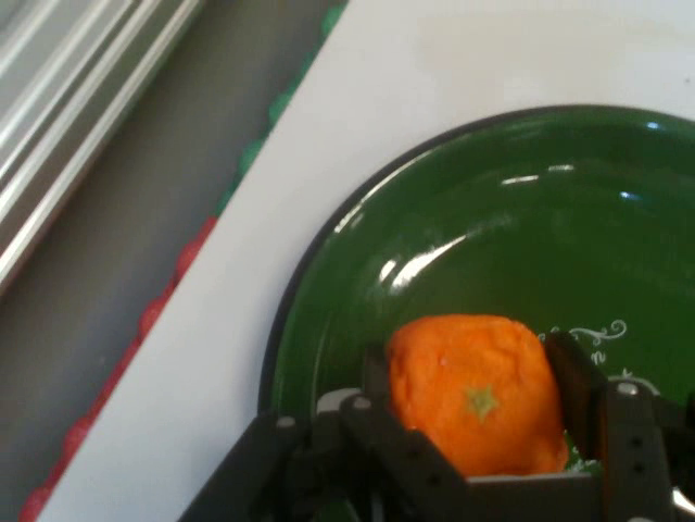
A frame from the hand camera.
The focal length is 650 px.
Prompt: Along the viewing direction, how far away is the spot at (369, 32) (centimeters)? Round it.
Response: Somewhere near 31 cm.

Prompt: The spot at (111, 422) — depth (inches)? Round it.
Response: Around 10 in.

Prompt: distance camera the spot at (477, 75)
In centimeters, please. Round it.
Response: Its depth is about 30 cm.

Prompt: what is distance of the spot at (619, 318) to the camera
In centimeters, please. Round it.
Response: 25 cm.

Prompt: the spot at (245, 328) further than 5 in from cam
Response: Yes

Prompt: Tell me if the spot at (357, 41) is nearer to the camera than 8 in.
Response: No

